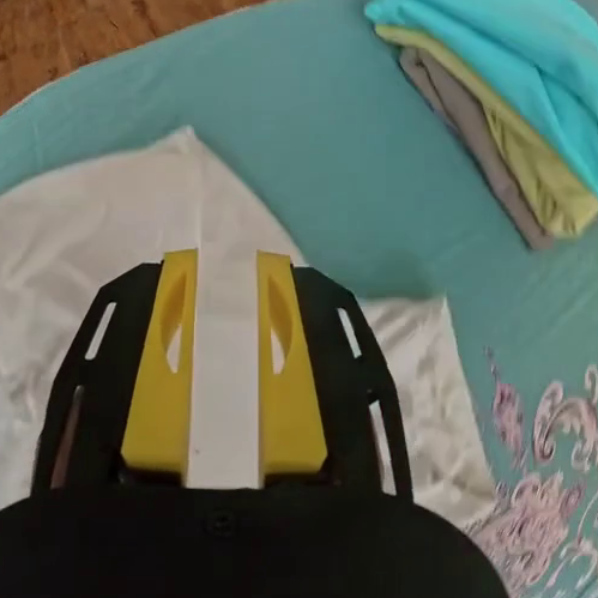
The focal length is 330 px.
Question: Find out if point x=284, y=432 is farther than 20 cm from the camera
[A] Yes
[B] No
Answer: [B]

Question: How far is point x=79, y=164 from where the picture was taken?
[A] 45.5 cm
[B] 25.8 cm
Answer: [B]

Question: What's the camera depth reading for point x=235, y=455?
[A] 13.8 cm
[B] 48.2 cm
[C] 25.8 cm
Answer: [C]

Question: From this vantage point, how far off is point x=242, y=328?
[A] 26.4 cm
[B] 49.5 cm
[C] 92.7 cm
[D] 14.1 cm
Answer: [A]

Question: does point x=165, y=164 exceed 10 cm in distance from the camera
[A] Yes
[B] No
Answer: [A]

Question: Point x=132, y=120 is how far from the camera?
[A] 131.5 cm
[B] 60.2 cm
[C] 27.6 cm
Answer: [C]

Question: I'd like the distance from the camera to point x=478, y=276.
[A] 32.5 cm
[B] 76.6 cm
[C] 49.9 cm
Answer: [A]

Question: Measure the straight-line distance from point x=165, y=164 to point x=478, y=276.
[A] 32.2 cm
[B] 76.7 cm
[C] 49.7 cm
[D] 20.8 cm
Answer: [A]

